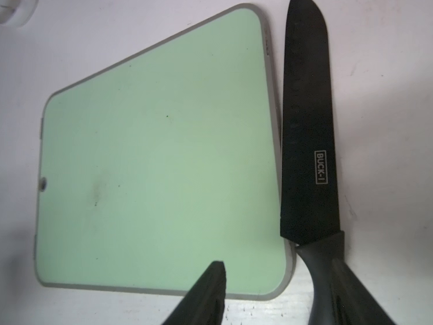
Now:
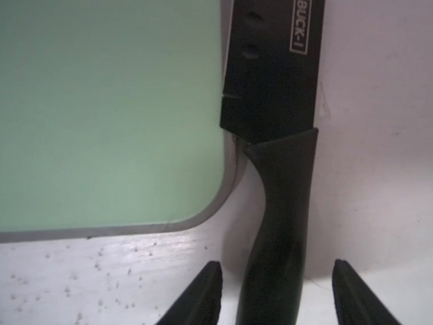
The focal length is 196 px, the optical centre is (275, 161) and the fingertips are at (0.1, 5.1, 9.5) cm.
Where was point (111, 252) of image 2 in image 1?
[232, 309]
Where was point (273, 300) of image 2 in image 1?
out of view
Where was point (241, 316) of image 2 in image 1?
out of view
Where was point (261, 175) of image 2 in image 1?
[308, 266]
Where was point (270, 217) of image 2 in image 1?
[317, 292]
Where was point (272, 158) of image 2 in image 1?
[314, 254]
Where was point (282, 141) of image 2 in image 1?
[317, 244]
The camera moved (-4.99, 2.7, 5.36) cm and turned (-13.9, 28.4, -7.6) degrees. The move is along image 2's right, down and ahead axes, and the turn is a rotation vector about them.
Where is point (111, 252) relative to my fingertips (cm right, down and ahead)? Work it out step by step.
Same point in image 1: (232, 309)
Lens distortion: small
Corrected for the turn = (232, 309) rotated by (13.9, -28.4, 7.6) degrees = (103, 260)
Disparity in x = 103 - 111 = -8 px, too small to triangulate
Estimated depth ≈ 9.4 cm
Right of the camera ≈ -7.9 cm
Down from the camera ≈ 4.1 cm
From the fingertips = (right, down, depth) - fingertips = (-7.9, 4.1, 9.4) - (0.1, 5.1, 9.5) = (-8.0, -1.0, -0.1) cm
Would the fingertips close on that exact spot? no
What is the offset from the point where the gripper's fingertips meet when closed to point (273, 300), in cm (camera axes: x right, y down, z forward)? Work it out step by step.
Same point in image 1: out of view, so can't triangulate
Estimated depth ≈ 9.3 cm
Right of the camera ≈ -0.1 cm
Down from the camera ≈ 6.2 cm
From the fingertips = (right, down, depth) - fingertips = (-0.1, 6.2, 9.3) - (0.1, 5.1, 9.5) = (-0.2, 1.1, -0.2) cm
Would the fingertips close on that exact spot? yes
